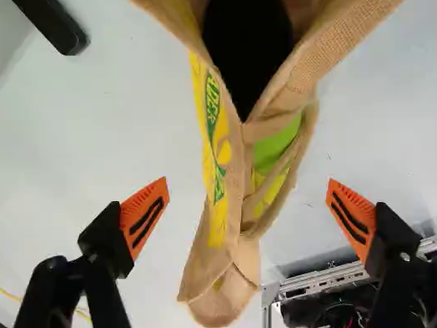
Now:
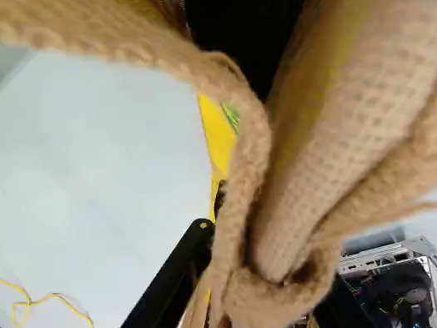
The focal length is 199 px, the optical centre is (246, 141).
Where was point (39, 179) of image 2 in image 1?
[37, 197]
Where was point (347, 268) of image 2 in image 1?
hidden
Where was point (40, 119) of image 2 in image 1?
[27, 136]
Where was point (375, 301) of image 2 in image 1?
[406, 305]
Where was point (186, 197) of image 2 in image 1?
[188, 205]
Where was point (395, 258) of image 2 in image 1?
[426, 256]
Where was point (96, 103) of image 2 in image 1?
[80, 113]
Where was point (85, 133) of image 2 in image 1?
[74, 147]
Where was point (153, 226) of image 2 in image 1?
[159, 237]
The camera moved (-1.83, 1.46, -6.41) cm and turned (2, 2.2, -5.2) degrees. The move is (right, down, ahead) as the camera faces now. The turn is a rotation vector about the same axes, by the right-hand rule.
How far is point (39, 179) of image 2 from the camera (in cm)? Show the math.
Match in image 1: (37, 197)
Lens distortion: too large to triangulate
Depth ≈ 70.2 cm
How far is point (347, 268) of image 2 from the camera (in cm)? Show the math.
Match in image 1: hidden, so can't triangulate
Depth ≈ 58.9 cm
